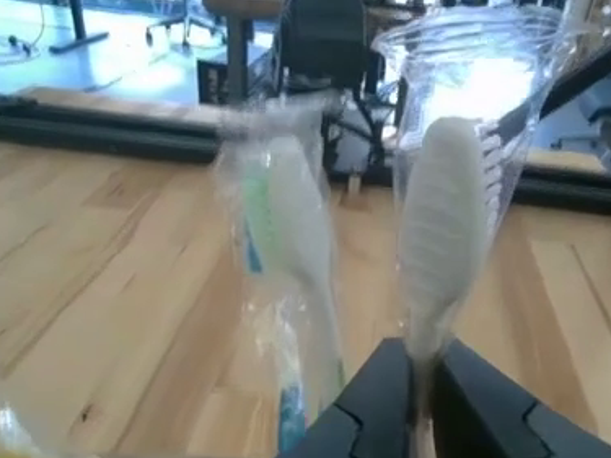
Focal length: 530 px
Operator: Am I, at my fingertips, closer than 7.2 cm to the white wrapped toothbrush @ [439, 212]?
Robot: Yes.
